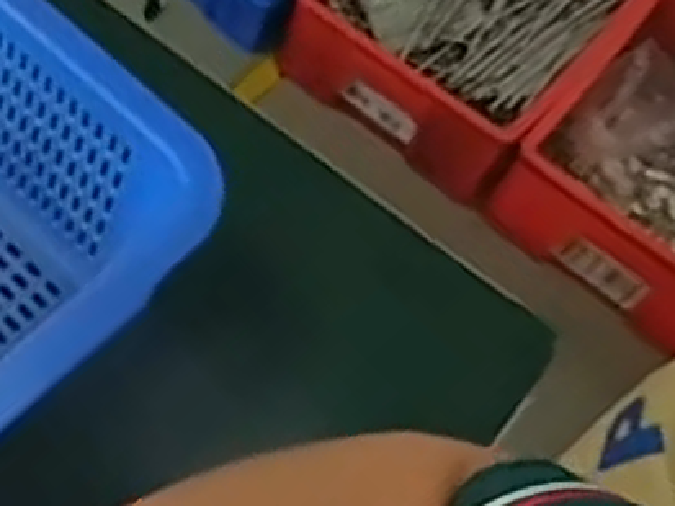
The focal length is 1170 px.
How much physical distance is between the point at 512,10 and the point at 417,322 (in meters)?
1.095

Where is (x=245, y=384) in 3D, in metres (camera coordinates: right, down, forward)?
(-0.044, 0.062, 0.567)

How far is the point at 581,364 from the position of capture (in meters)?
1.576

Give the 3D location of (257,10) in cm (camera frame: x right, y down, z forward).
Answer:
(-10.1, -31.3, 150.7)

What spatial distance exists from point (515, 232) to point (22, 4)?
1.145 meters

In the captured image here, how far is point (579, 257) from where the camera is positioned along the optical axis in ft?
4.872

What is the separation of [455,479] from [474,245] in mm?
1198

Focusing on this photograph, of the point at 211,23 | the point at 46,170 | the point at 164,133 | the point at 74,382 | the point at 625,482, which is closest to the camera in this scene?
the point at 164,133

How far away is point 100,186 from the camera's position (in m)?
0.445

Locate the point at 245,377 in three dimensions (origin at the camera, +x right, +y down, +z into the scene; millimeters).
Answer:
(-44, 59, 566)

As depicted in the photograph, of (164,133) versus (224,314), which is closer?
(164,133)

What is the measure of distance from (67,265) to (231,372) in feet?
0.397

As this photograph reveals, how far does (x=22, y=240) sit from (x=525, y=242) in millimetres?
1101

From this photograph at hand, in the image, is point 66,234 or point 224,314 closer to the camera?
point 66,234

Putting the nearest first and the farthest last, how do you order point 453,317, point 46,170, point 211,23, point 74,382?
point 46,170 < point 453,317 < point 74,382 < point 211,23

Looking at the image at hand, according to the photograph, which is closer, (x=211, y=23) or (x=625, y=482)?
(x=625, y=482)

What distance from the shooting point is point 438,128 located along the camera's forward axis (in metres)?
1.477

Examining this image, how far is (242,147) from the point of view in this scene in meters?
0.539

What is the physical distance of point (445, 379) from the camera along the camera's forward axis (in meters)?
0.532

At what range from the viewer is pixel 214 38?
63.80 inches

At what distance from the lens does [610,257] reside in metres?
1.434

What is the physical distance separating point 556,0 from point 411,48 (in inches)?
8.25

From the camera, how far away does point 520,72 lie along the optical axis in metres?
1.494
